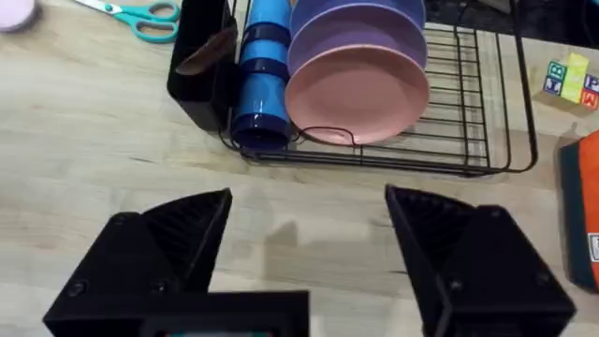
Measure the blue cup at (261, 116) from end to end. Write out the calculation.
Actual size ~ 10.3 cm
Endpoints: (261, 73), (261, 149)
Size in the image = 149 - 73 = 76 px
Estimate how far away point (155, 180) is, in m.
0.48
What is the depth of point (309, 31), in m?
0.40
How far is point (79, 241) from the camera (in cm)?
45.2
